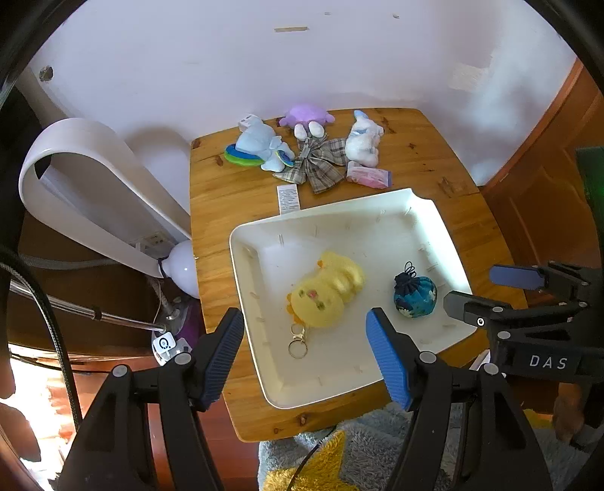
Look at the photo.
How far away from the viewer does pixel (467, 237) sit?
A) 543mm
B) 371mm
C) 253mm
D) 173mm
B) 371mm
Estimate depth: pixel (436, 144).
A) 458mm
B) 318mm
A) 458mm
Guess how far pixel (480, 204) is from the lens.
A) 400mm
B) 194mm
A) 400mm
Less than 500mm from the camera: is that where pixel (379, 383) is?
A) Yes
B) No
A) Yes
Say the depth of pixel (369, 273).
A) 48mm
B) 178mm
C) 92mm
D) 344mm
D) 344mm
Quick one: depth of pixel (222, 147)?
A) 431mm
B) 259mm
A) 431mm
